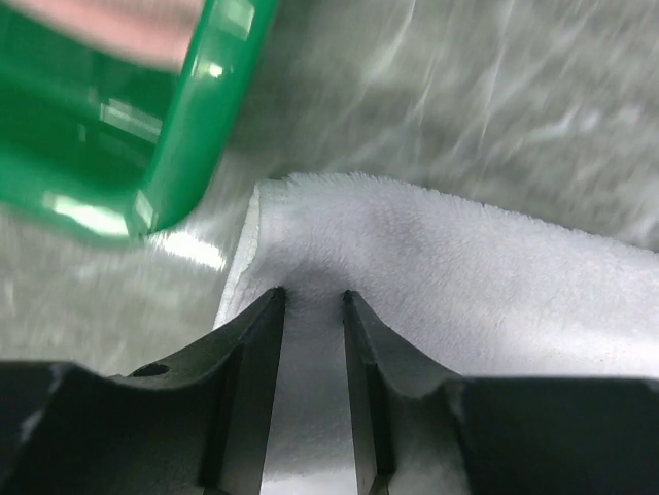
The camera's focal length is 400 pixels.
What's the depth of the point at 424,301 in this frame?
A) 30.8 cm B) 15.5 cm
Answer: B
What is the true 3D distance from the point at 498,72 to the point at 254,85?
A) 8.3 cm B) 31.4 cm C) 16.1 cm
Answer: A
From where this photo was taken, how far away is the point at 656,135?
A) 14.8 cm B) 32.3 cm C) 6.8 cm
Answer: A
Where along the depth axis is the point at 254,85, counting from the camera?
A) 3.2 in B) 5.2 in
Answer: B
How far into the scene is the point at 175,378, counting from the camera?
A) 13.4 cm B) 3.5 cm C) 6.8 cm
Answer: C
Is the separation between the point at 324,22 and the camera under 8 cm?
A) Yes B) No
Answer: B
